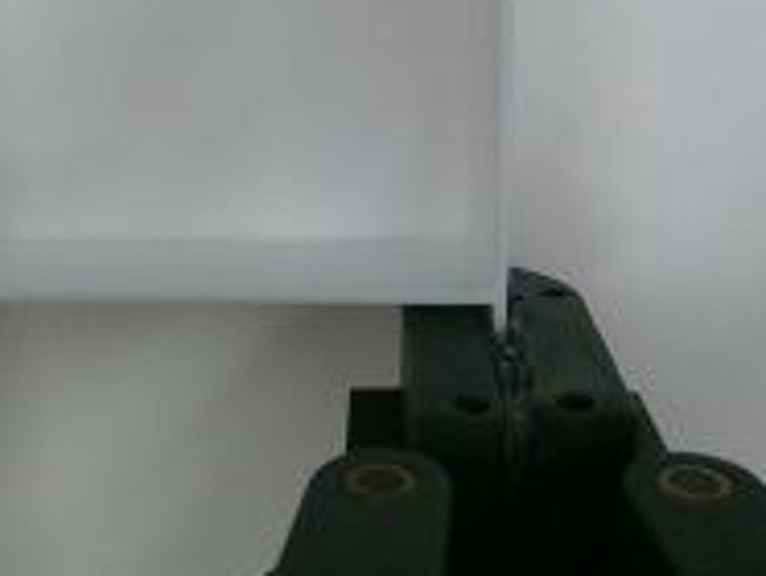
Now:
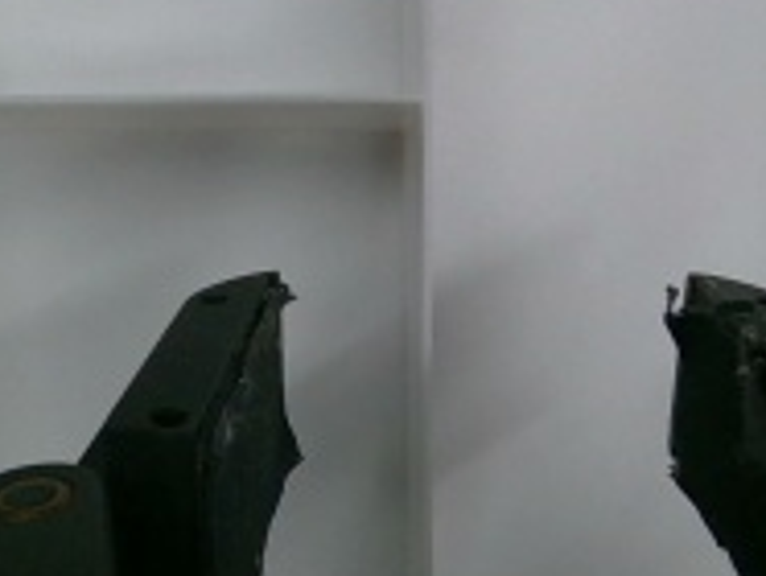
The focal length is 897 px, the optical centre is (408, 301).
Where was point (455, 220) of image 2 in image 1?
hidden
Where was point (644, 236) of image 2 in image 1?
hidden
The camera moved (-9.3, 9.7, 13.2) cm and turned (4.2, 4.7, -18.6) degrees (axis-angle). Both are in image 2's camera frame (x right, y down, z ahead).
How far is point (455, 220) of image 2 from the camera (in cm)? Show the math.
In image 1: hidden, so can't triangulate
Depth by eye ≈ 13.8 cm
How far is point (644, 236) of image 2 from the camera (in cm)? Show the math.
In image 1: hidden, so can't triangulate
Depth by eye ≈ 14.1 cm
